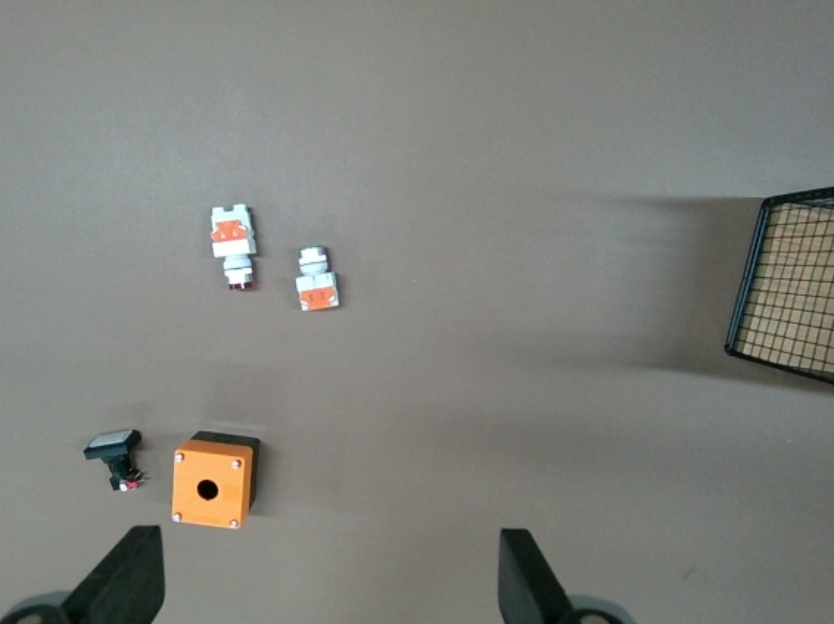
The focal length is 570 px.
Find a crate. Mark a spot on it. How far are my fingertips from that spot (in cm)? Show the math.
Where the fingertips would meet: pixel (331, 560), depth ≈ 16.4 cm
Crate: pixel (783, 317), depth ≈ 54.4 cm
Forward = object depth - fingertip depth = 54.4 - 16.4 = 38.0 cm
Right of the fingertips ≈ 41.0 cm
Down from the fingertips ≈ -8.9 cm
Distance = √(forward² + right² + down²) = √(38.0² + 41.0² + (-8.9)²) = 56.6 cm
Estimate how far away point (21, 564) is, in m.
0.664
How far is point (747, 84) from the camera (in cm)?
54.3
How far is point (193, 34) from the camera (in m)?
0.563
